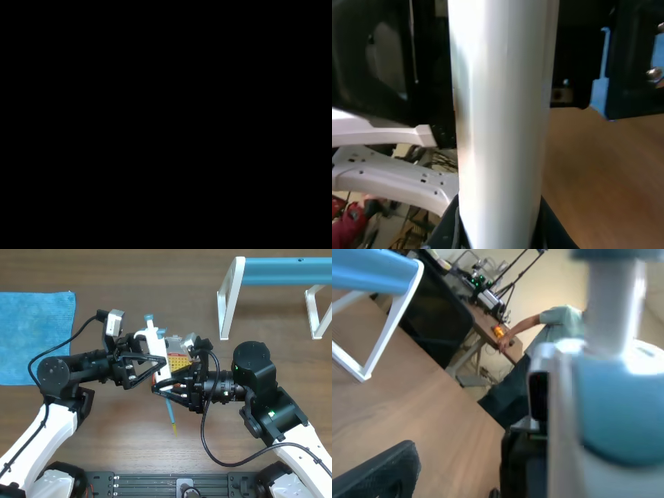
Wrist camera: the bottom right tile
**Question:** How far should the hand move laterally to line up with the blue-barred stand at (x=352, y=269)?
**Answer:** left by 10.4 inches

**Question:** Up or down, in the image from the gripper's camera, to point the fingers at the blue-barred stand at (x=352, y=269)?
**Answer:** up

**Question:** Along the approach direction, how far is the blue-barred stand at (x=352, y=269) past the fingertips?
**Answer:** 10.8 inches

